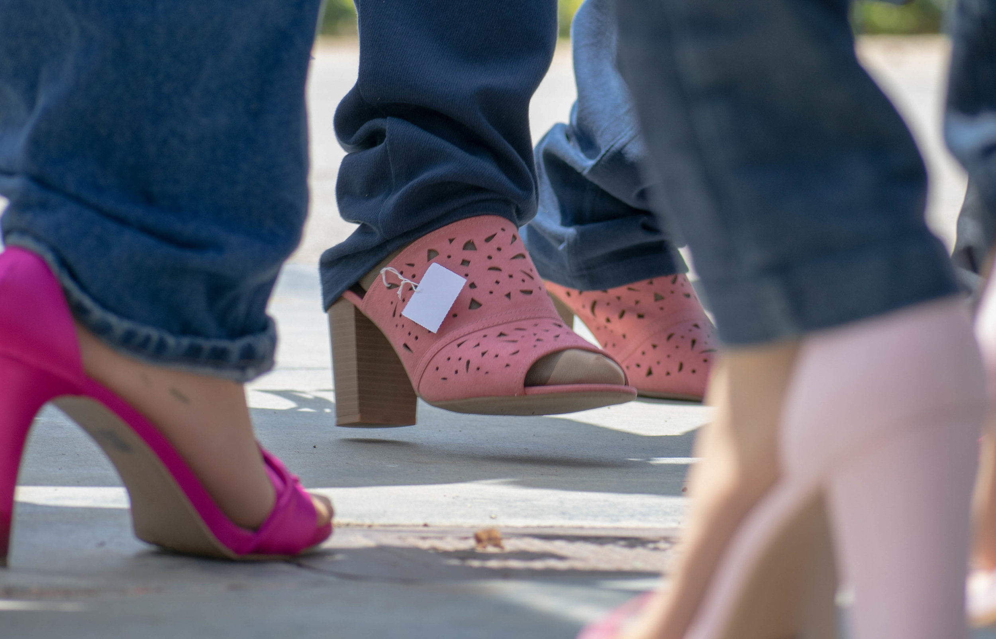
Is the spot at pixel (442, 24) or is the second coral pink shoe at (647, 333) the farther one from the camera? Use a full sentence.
From the camera's viewpoint, the farther of the spot at pixel (442, 24) and the second coral pink shoe at (647, 333) is the second coral pink shoe at (647, 333).

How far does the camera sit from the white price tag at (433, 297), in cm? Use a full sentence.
The camera is separated from the white price tag at (433, 297) by 106 centimeters.

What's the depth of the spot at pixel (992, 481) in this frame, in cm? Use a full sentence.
Seen from the camera, the spot at pixel (992, 481) lies at a depth of 70 centimeters.

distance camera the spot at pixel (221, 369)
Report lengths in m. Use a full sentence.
The spot at pixel (221, 369) is at a depth of 0.76 meters.

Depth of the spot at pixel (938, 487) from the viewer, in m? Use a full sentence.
The depth of the spot at pixel (938, 487) is 0.60 meters.

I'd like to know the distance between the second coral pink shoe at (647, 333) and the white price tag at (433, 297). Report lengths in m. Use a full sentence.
The distance separating the second coral pink shoe at (647, 333) and the white price tag at (433, 297) is roughly 0.29 meters.

